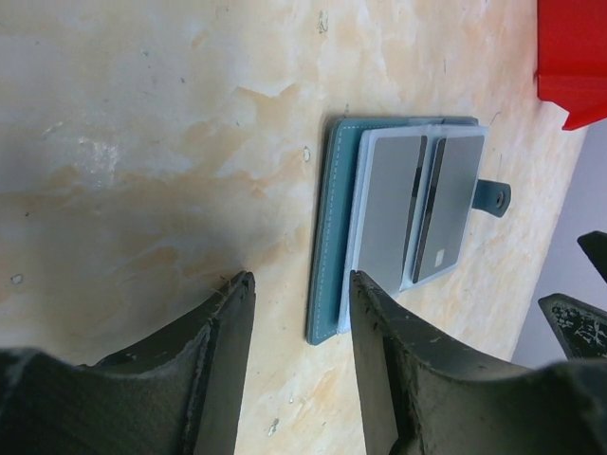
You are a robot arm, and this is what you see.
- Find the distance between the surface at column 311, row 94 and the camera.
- 6.0 inches.
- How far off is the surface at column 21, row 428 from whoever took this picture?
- 1.2 inches.
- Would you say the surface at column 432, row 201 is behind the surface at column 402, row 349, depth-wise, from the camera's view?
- Yes.
